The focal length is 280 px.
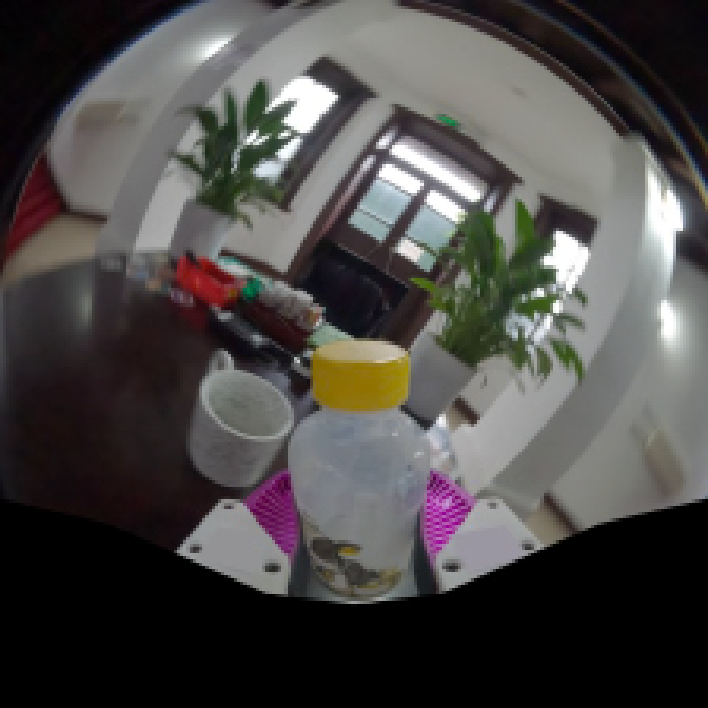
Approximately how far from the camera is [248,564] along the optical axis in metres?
0.060

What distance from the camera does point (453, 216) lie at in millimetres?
3197

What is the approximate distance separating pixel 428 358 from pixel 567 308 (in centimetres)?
111.4

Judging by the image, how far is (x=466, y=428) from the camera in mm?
1478

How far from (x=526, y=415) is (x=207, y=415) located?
1.314m

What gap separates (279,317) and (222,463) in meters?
0.394

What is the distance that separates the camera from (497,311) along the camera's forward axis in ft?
1.799

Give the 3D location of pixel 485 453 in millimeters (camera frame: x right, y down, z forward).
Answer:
(665, 513, 1235)

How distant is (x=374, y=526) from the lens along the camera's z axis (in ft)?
0.295

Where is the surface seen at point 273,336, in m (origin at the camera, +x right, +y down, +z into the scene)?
(-0.160, -0.032, 0.528)

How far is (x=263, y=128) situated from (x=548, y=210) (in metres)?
3.443

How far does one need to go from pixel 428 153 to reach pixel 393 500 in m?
4.063

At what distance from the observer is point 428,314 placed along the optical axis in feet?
10.848

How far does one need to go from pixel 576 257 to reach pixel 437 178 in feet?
6.754

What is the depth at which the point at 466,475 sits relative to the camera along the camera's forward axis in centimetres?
121.4

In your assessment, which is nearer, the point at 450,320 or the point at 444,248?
the point at 450,320

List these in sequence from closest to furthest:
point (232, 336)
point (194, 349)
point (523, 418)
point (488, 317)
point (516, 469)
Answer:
point (194, 349) < point (232, 336) < point (488, 317) < point (516, 469) < point (523, 418)

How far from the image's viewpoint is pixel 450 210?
10.403 ft

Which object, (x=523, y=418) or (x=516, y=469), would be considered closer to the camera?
(x=516, y=469)

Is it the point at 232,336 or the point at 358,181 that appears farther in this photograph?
the point at 358,181

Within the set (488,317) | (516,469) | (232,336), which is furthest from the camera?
(516,469)

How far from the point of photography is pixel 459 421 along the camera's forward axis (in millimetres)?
2732

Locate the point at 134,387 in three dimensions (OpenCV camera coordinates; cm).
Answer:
(-25.2, 3.9, 23.8)
